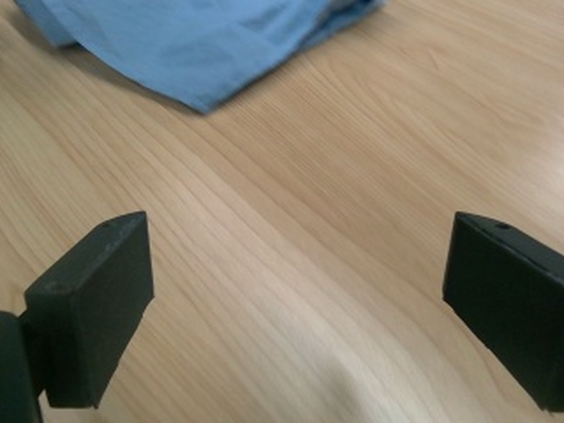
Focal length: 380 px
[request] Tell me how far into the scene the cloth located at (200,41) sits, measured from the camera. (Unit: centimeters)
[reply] Close to 24.8 cm.
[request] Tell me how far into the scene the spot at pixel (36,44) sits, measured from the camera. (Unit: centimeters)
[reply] Close to 26.9 cm.
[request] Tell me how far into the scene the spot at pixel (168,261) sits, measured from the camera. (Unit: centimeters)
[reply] Close to 17.9 cm.
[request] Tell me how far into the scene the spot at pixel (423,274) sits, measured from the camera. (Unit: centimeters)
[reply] Close to 18.2 cm.
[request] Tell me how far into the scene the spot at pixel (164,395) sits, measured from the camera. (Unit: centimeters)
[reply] Close to 14.7 cm.
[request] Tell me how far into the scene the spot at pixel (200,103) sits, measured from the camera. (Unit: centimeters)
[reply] Close to 23.1 cm.
